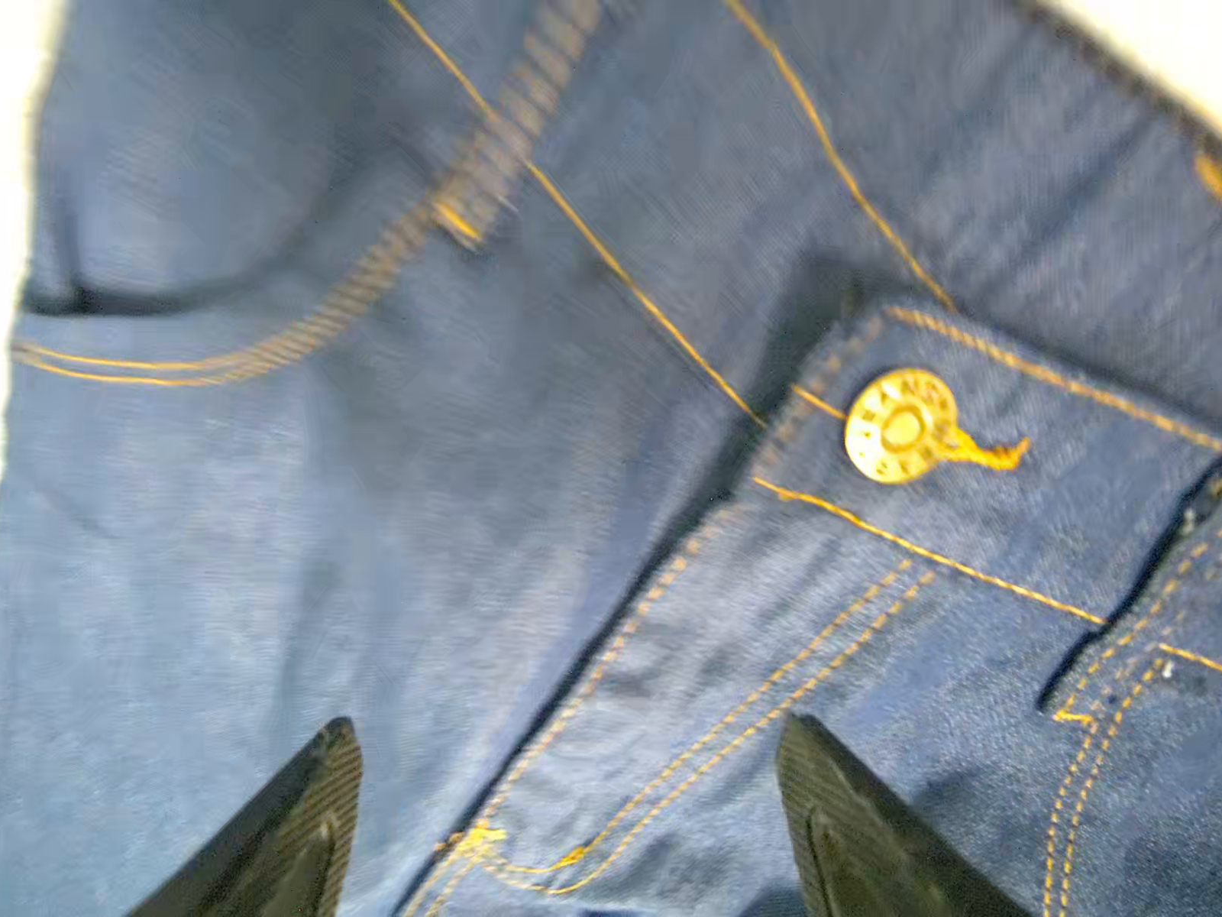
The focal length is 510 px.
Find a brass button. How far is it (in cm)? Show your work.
Pixel: (900, 424)
Endpoints: (927, 372), (939, 464)
Size in pixels = sqrt((939 - 927)^2 + (464 - 372)^2) = 93 px
Real size ≈ 1.8 cm
Depth = focal length * real size / size in pixels = 510 * 1.8 / 93 = 9.9 cm
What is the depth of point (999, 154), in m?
0.090
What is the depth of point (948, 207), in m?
0.094
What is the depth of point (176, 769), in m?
0.202
